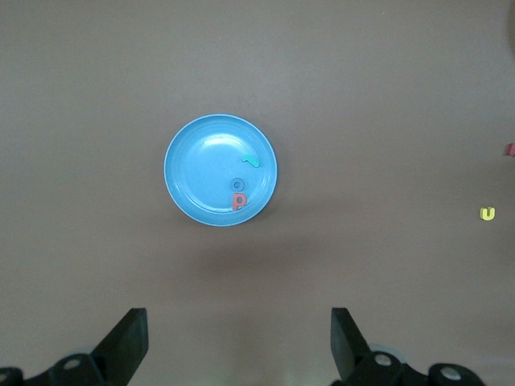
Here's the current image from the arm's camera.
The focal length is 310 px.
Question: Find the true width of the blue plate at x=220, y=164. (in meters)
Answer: 0.196m

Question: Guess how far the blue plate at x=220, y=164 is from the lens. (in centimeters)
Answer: 56.4cm

